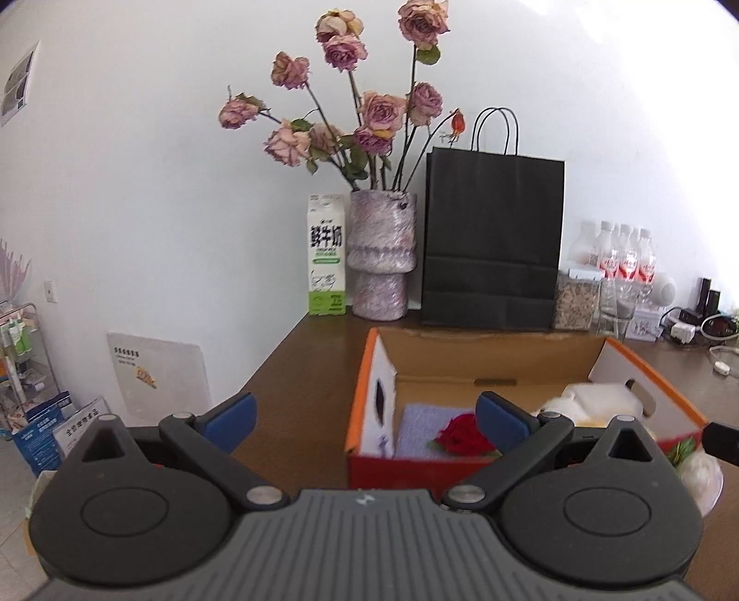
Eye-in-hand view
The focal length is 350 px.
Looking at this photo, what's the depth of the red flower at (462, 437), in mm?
283 millimetres

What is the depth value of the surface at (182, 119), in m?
0.691 metres

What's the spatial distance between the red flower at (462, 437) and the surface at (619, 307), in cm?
50.0 centimetres

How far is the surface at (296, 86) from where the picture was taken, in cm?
48.0 centimetres

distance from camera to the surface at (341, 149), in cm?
56.8 centimetres

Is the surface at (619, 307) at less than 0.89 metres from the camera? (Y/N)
Y

